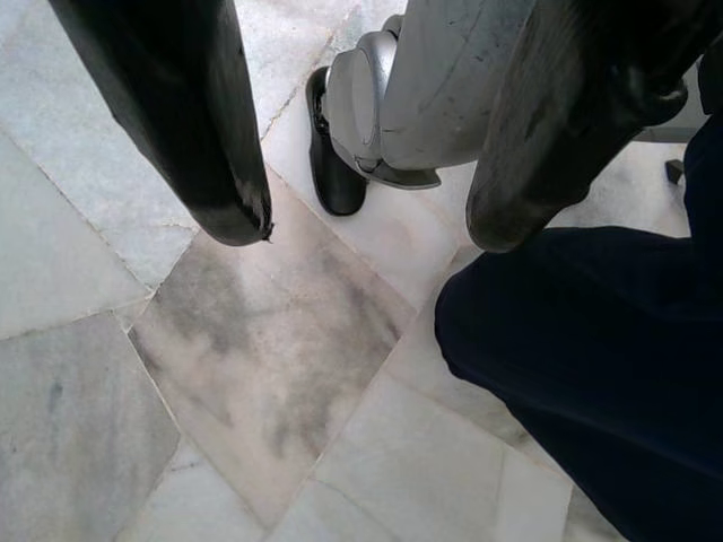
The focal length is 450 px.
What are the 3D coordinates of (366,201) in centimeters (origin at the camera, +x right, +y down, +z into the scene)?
(0.5, -10.7, 62.5)

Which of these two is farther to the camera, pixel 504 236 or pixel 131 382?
pixel 131 382

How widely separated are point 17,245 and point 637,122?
2.272ft

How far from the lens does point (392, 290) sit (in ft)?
2.09

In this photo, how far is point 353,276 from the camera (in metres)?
0.63

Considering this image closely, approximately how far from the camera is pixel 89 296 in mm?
581

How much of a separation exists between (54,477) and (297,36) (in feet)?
2.16

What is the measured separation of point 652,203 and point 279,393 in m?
0.61

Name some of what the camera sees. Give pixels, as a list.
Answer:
- navy garment [611,374]

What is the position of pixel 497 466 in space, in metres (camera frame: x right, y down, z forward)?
(0.202, 0.282, 0.678)

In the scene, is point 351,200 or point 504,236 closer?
point 504,236

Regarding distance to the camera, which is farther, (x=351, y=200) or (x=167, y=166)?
(x=351, y=200)

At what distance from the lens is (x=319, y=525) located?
0.64 metres

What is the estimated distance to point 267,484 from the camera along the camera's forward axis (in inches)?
24.55

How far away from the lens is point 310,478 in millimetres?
632

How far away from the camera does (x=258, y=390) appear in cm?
61.7

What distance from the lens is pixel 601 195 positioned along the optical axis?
2.186ft

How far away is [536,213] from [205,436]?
2.041 feet
